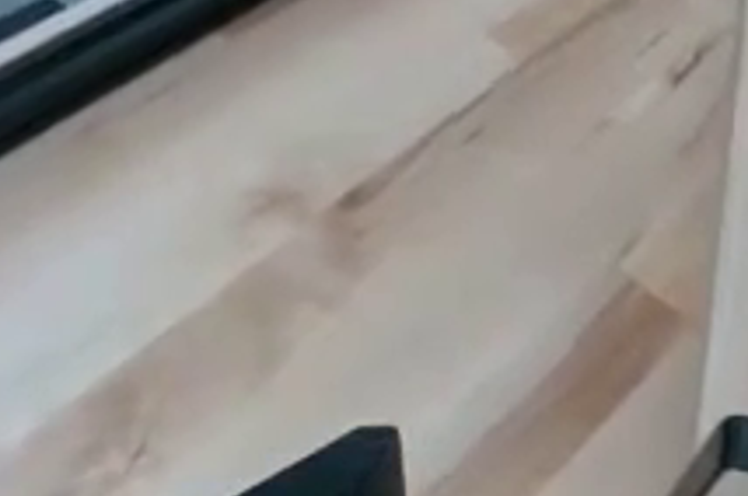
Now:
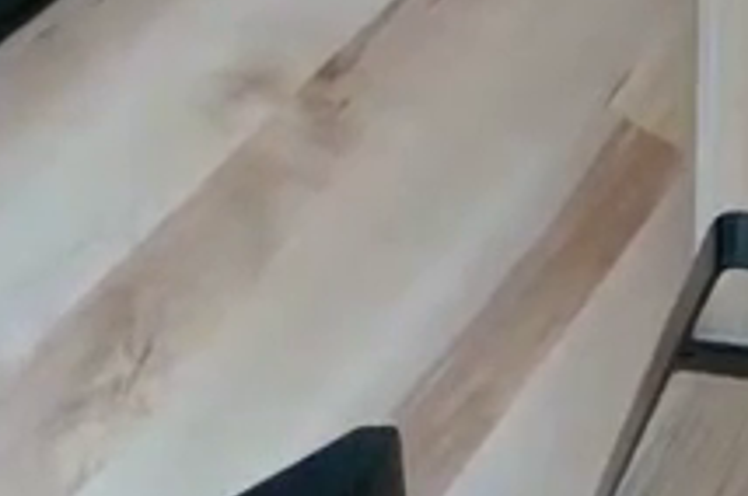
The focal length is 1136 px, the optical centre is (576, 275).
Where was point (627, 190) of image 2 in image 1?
[625, 349]
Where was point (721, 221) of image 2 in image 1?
[728, 423]
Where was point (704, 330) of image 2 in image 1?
out of view
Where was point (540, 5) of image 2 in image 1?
[562, 159]
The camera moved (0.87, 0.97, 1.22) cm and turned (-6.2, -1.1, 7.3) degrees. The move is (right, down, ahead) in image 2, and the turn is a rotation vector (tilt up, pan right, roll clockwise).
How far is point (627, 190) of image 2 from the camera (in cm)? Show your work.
Match in image 1: (625, 349)
Lens distortion: small
With the camera's turn undone = (625, 349) rotated by (6.2, 1.1, -7.3) degrees = (648, 218)
Shift in y = 218 - 190 = 28 px
Pixels from centre = 218 - 275 = -57 px
Depth = (focal length × move down - pixels from centre × move ahead) / shift = (1136 × 0.97 - (-57) × 1.22) / 28 = (1101.92 - (-69.54)) / 28 = 1171.46 / 28 = 41.8 cm
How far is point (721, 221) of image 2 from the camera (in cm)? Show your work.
Match in image 1: (728, 423)
Lens distortion: small
With the camera's turn undone = (728, 423) rotated by (6.2, 1.1, -7.3) degrees = (759, 278)
Shift in y = 278 - 221 = 57 px
Pixels from centre = 278 - 275 = 3 px
Depth = (focal length × move down - pixels from centre × move ahead) / shift = (1136 × 0.97 - 3 × 1.22) / 57 = (1101.92 - 3.66) / 57 = 1098.26 / 57 = 19.3 cm
